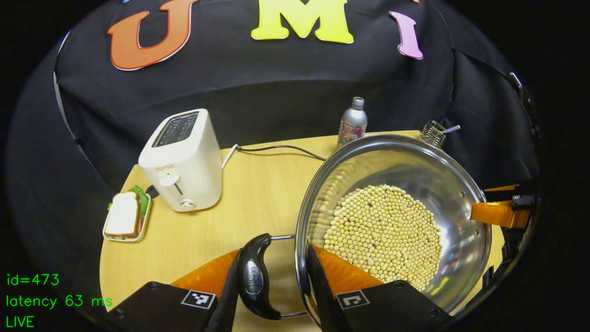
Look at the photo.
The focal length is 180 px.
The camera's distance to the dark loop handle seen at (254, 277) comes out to 9.8 cm.
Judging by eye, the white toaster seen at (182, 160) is 20.7 cm from the camera.
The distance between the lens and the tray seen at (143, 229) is 22.6 cm.
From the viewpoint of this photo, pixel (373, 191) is 22.3 cm away.
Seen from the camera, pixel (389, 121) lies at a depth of 77.7 cm.
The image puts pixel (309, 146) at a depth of 47.4 cm.
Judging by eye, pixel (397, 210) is 20.6 cm from the camera.
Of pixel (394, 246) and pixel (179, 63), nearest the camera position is pixel (394, 246).
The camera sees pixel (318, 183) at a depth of 15.3 cm.
